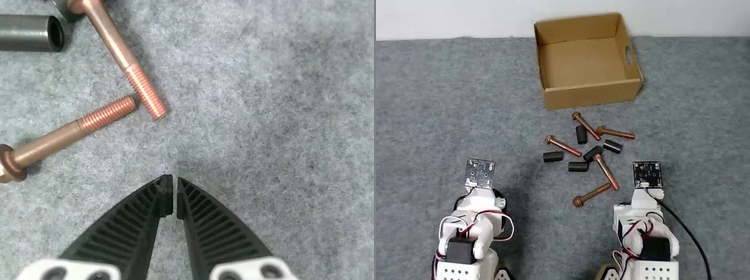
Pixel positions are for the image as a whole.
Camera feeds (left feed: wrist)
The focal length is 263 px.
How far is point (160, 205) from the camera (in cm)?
11.7
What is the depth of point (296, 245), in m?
0.137
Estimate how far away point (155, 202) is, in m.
0.111
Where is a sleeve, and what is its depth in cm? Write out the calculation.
Position in the image: (29, 34)
Edges: (31, 51), (32, 15)
Size in pixels = √((32 - 31)² + (51 - 15)²) = 36 px
True size ≈ 1.8 cm
Distance = focal length × true size / size in pixels = 263 × 1.8 / 36 = 13.2 cm
